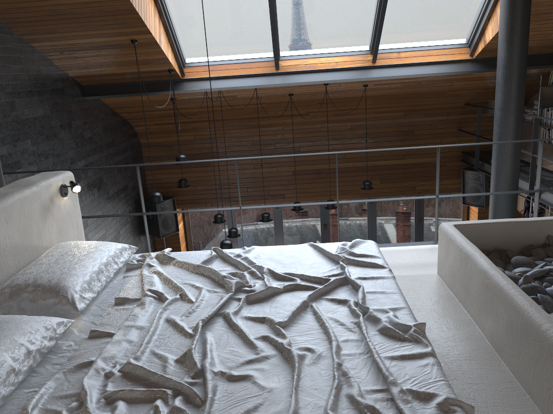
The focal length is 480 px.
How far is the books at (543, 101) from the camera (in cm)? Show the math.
Edges: (534, 102), (552, 100)
True span ≈ 28.9 cm
Span in pixels = √((552 − 534)² + (102 − 100)²) = 18 px
Distance = focal length × true span / span in pixels = 480 × 28.9 / 18 = 770.7 cm
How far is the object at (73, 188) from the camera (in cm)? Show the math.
Edges: (59, 192), (80, 185)
True span ≈ 13.9 cm
Span in pixels = √((80 − 59)² + (192 − 185)²) = 22 px
Distance = focal length × true span / span in pixels = 480 × 13.9 / 22 = 303.3 cm
